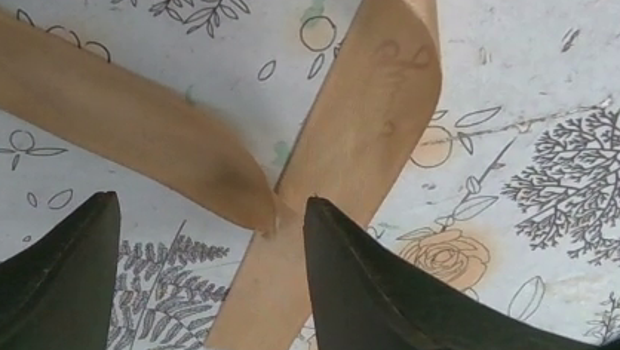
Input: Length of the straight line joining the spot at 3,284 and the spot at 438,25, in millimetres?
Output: 100 millimetres
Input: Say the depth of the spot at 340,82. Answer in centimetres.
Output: 14.7 centimetres
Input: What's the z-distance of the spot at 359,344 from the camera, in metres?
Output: 0.094 metres
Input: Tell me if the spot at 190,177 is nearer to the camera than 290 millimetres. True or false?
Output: True
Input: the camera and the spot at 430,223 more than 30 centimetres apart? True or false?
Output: False
